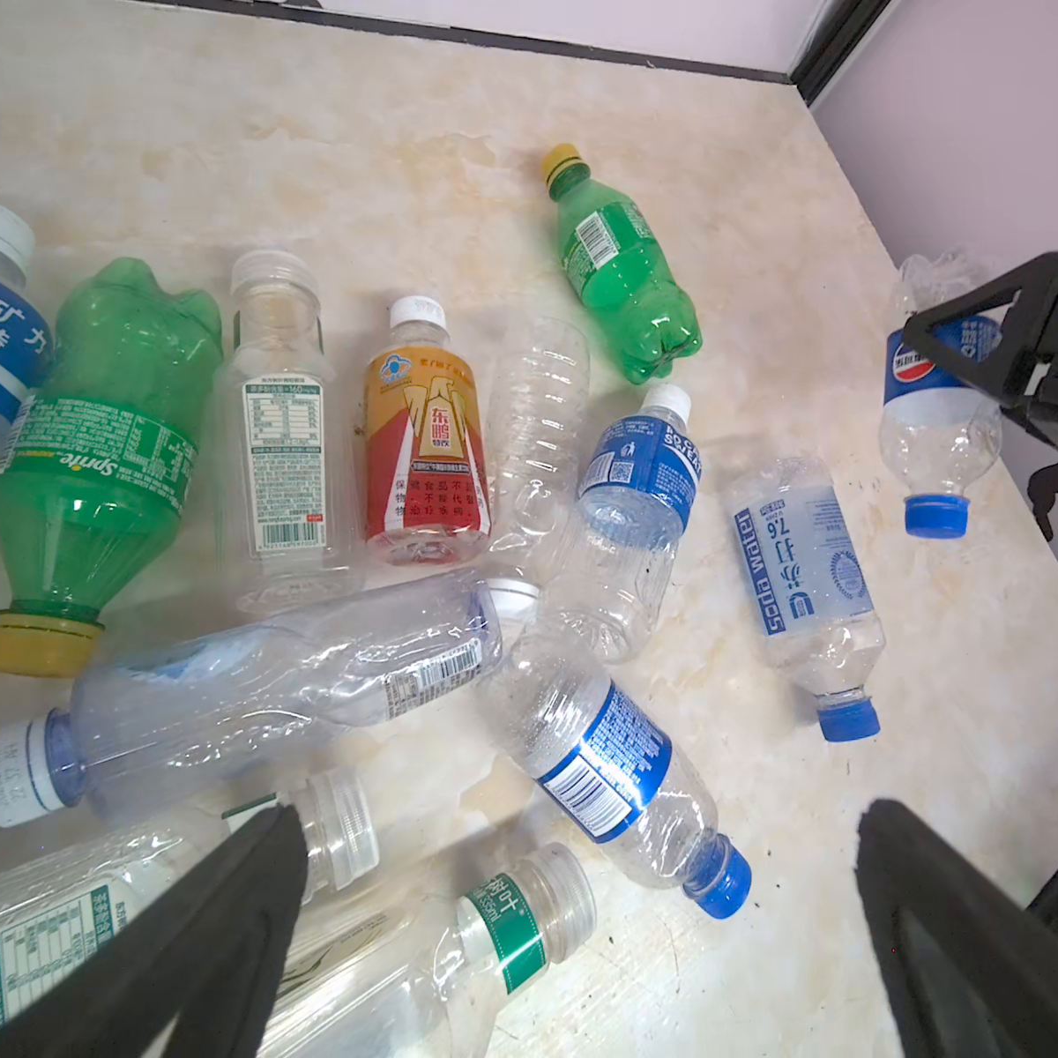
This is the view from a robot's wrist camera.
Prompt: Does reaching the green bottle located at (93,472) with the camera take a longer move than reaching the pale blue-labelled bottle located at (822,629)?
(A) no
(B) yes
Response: A

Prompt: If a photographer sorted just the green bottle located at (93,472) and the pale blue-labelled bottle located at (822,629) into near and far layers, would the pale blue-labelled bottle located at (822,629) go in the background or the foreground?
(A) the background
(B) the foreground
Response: A

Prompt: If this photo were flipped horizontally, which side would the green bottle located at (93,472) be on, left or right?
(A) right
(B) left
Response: A

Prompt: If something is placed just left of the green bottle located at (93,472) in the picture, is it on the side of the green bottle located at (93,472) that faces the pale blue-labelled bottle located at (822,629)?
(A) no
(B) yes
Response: A

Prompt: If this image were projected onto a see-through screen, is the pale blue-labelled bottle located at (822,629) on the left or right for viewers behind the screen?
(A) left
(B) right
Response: A

